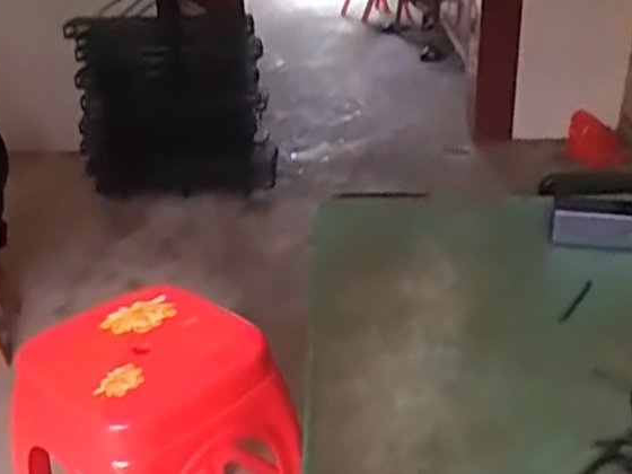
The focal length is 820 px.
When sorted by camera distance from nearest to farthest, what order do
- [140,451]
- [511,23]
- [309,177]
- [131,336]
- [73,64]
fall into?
1. [140,451]
2. [131,336]
3. [73,64]
4. [309,177]
5. [511,23]

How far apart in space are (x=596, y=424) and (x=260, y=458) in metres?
0.885

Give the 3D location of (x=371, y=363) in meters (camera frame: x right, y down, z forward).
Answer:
(0.058, 0.132, 0.859)

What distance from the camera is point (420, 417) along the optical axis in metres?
0.805

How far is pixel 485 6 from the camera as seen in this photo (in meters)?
2.617

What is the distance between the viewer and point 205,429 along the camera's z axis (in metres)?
1.021

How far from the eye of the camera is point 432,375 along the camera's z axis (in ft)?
2.762

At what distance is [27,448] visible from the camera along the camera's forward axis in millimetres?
1128

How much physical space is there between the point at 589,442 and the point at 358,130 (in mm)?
2285

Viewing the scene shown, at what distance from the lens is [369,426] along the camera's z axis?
2.469 ft

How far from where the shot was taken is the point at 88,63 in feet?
6.741

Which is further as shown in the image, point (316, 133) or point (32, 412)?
point (316, 133)

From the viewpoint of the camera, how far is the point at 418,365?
2.795 ft

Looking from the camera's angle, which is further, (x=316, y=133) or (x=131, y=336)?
(x=316, y=133)

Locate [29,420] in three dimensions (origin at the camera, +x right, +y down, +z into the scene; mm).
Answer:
(-386, 247, 1094)

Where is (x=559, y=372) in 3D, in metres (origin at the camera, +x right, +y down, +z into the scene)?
(0.233, 0.131, 0.803)

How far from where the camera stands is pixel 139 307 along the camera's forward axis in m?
1.155

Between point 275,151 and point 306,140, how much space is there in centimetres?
14.4

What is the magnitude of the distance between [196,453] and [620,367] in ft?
1.656

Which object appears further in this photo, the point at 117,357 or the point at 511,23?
the point at 511,23

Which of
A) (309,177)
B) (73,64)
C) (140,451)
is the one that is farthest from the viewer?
(309,177)

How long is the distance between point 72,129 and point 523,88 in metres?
1.540

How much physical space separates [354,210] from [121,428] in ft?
2.181
